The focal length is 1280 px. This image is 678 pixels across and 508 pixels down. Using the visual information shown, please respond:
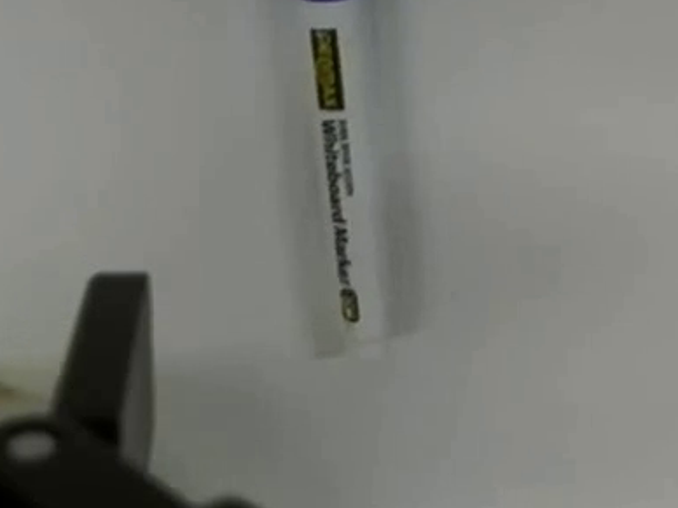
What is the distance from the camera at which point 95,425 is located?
4.92 inches

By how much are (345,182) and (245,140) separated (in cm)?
2.7

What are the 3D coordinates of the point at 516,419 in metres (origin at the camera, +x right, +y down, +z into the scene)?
(0.047, 0.045, 0.354)

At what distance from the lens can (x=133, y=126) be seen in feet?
0.984

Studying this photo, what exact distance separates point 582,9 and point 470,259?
69 mm

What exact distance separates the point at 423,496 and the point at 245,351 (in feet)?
0.230

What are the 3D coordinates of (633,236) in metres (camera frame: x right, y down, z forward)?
(0.075, -0.005, 0.333)

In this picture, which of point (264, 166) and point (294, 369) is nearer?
point (264, 166)

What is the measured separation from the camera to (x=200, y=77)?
297 millimetres

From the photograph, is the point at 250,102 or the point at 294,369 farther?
the point at 294,369

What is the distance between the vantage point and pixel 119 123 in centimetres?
29.9

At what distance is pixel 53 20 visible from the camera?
0.286 metres

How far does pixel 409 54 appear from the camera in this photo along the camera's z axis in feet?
0.989

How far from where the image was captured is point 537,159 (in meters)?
0.318

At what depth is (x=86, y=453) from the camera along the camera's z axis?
4.55 inches

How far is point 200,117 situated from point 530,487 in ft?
0.474

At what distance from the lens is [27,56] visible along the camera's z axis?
0.947 feet

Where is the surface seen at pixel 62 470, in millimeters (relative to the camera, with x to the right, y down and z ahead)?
(-24, 19, 113)

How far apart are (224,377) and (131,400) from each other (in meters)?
0.204

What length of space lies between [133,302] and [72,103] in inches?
6.22
